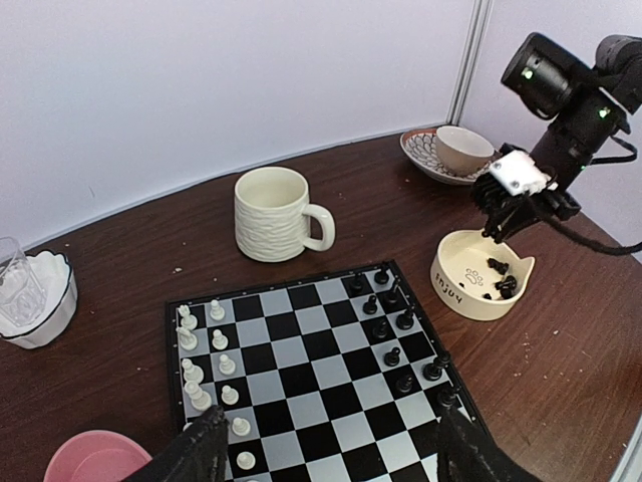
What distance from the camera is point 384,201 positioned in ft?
1.78

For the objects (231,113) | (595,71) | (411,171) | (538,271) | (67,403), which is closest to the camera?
(595,71)

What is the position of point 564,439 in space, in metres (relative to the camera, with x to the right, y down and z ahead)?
(0.259, 0.208, 0.272)

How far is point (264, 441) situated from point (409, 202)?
0.42 meters

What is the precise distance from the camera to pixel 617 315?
15.67 inches

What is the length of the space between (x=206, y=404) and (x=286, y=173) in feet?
0.96

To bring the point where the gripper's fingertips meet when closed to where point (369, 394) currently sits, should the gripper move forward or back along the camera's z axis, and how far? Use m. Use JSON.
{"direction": "forward", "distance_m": 0.204}

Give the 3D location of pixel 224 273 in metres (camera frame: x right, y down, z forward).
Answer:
(-0.132, 0.028, 0.408)

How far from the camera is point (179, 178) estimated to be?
543 mm

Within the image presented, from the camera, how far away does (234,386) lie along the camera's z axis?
11.50 inches

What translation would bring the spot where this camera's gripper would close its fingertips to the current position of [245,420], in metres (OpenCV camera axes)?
(-0.076, 0.096, 0.173)

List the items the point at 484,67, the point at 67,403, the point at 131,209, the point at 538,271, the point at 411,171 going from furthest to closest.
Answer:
the point at 484,67, the point at 411,171, the point at 131,209, the point at 538,271, the point at 67,403

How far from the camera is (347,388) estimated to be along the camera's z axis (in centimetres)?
30.1

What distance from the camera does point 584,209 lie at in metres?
0.60

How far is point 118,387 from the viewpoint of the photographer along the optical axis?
0.938ft

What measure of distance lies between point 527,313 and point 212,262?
42.4cm

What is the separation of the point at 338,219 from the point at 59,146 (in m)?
0.45

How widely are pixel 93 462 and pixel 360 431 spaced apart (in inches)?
10.00

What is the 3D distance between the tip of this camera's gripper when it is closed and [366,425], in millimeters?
212

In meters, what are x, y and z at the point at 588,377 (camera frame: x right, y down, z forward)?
(0.332, 0.162, 0.326)

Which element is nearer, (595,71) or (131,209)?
(595,71)

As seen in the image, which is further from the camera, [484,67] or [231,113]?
[484,67]

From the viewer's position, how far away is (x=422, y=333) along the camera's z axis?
13.73 inches

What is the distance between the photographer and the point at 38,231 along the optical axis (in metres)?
0.42

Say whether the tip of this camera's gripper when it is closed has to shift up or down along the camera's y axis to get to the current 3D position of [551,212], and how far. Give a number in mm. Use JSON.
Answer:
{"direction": "up", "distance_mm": 93}

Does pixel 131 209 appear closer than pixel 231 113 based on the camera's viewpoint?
Yes

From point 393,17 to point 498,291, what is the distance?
55.5 centimetres
